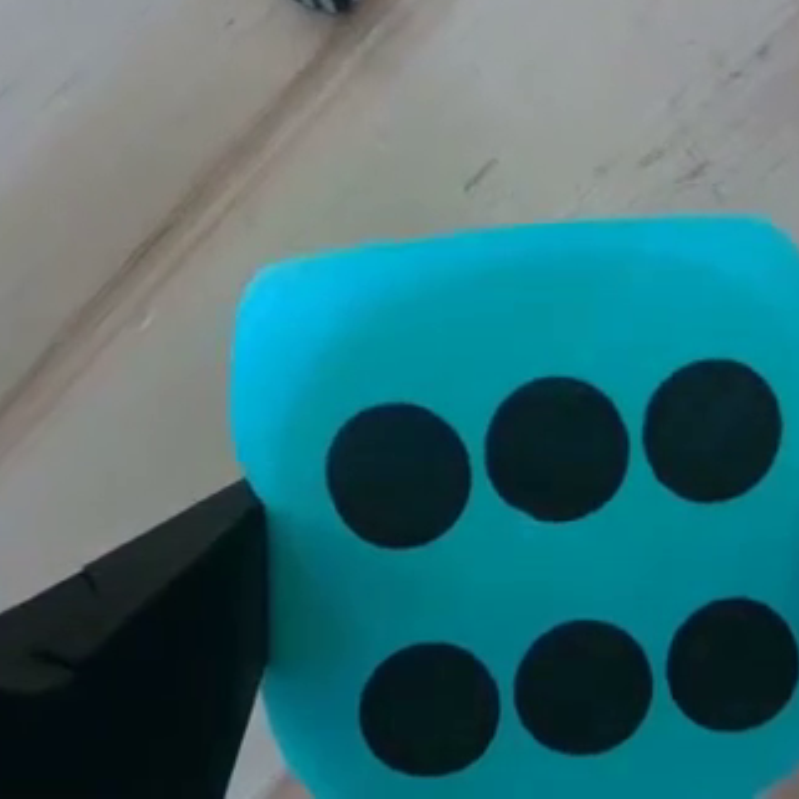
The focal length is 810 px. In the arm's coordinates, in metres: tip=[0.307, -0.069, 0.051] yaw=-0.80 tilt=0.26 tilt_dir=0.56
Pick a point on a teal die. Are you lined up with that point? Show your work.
Teal die: pixel (549, 418)
Where the gripper would land: (555, 499)
Error right in the picture ≈ -0.002 m
Error up in the picture ≈ 0.013 m
Picture right, in the arm's axes = (cos(yaw), sin(yaw)) = (cos(-0.80), sin(-0.80)) = (0.697, -0.717)
Picture up, in the arm's axes = (-sin(yaw), cos(yaw)) = (0.717, 0.697)
Move = error right × picture right + error up × picture up = -0.002 × (0.697, -0.717) + 0.013 × (0.717, 0.697) = (0.008, 0.010) m
New position = tip + move = (0.307, -0.069) + (0.008, 0.010) = (0.315, -0.059) m
Length of the move = √(0.008² + 0.010²) = 0.013 m
Lined up (within 0.02 m)? 0.013 < 0.02, so yes
